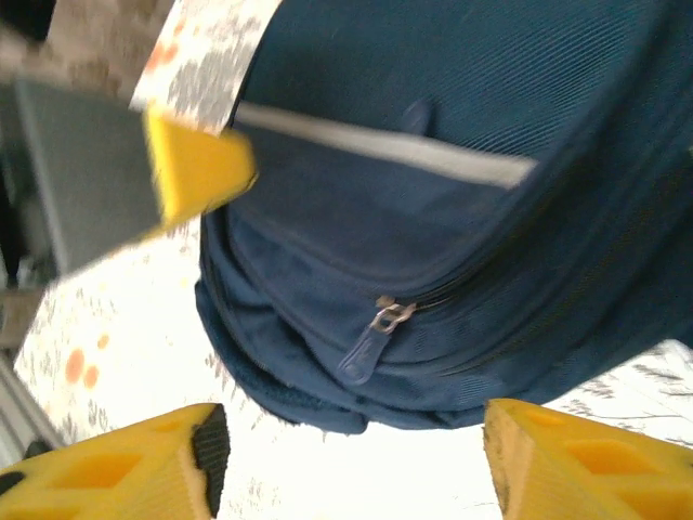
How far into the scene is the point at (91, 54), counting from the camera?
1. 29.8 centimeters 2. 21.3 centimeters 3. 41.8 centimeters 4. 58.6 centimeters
4
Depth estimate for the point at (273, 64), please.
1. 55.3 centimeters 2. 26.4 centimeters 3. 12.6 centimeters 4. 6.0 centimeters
2
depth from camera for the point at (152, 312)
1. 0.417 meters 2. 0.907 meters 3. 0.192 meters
1
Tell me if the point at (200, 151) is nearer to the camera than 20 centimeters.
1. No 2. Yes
2
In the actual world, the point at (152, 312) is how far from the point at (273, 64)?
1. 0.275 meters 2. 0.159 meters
1
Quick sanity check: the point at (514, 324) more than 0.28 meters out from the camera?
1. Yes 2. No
2
